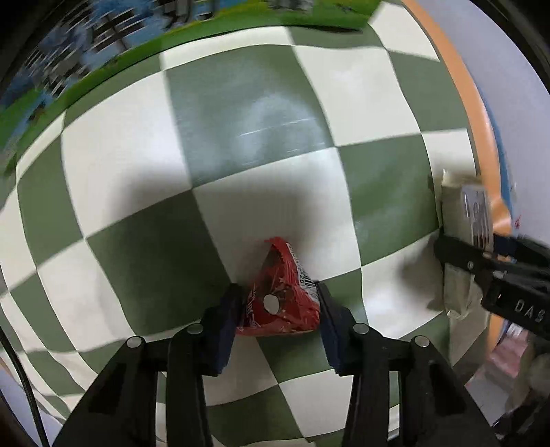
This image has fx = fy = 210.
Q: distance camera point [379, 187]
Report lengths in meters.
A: 0.122 meters from the camera.
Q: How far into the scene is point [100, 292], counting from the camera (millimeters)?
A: Close to 111 millimeters.
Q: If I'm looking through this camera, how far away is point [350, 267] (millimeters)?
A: Depth: 129 millimeters.
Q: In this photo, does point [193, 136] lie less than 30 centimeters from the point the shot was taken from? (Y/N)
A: Y.
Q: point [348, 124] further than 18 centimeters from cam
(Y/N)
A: N.
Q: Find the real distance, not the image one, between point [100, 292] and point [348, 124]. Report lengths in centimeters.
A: It comes to 20.7 centimeters.
